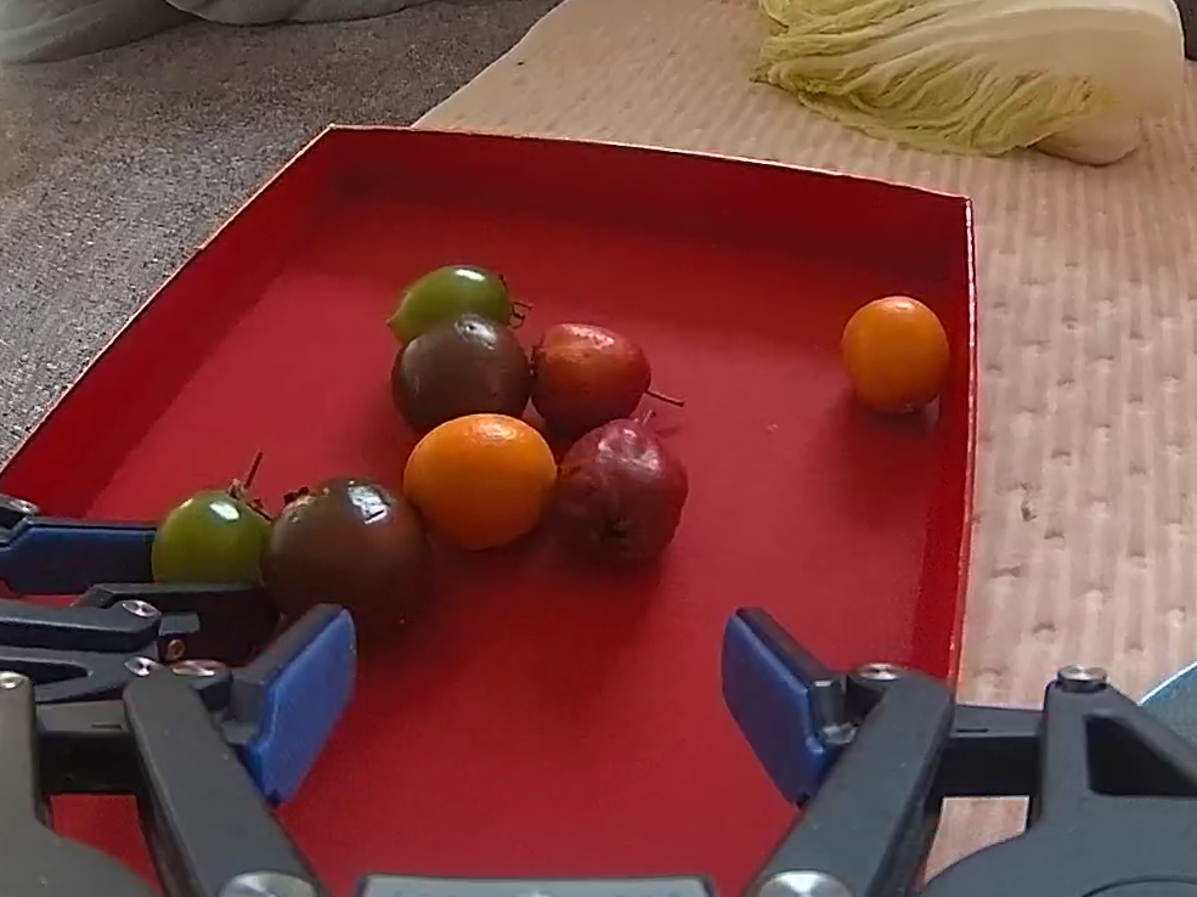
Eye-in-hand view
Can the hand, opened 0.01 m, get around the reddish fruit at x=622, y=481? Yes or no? no
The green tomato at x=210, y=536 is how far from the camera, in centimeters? 20.8
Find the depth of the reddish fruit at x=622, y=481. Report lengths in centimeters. 20.8
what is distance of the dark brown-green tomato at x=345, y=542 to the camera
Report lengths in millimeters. 201
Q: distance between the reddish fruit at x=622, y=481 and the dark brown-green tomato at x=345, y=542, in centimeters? 6.4
